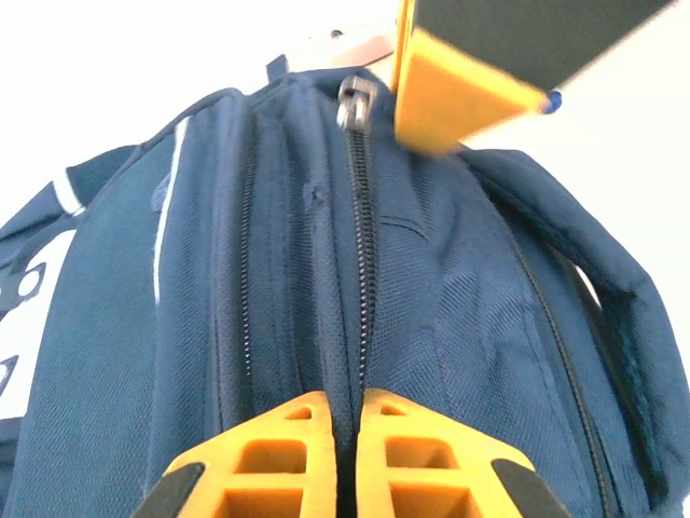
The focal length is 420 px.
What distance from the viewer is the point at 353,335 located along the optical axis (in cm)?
9.3

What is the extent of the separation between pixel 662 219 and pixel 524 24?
0.562 ft

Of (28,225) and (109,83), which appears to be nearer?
(28,225)

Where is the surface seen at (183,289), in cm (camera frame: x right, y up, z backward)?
(-4.6, -0.9, -12.4)

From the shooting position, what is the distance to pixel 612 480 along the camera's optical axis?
0.111 meters

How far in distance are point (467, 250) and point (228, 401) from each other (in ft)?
0.244

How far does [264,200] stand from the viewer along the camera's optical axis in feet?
0.409

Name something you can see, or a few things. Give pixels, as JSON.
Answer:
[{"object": "metal zipper slider", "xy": [353, 105]}]

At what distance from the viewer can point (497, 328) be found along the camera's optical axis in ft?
0.369

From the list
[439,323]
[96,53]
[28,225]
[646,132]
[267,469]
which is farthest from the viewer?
[96,53]

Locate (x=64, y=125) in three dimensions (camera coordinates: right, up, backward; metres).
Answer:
(-0.337, 0.162, -0.509)

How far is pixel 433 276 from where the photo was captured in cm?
11.1

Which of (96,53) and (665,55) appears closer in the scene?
(665,55)

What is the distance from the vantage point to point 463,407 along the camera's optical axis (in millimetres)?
102

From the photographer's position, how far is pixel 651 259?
194 millimetres

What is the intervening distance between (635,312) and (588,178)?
122mm

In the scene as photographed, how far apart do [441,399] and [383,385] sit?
0.015 metres

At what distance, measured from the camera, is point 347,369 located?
88mm
